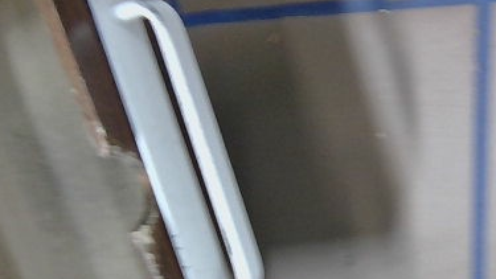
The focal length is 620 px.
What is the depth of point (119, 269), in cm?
41.3
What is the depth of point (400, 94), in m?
0.42
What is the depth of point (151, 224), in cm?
31.1
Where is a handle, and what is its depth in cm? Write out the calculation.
Location: (119, 16)
Edge pixels: (143, 159), (220, 133)
Apparent size = sqrt((220 - 143)^2 + (159 - 133)^2) = 81 px
Physical size ≈ 4.1 cm
Depth = focal length * physical size / apparent size = 620 * 4.1 / 81 = 31.4 cm
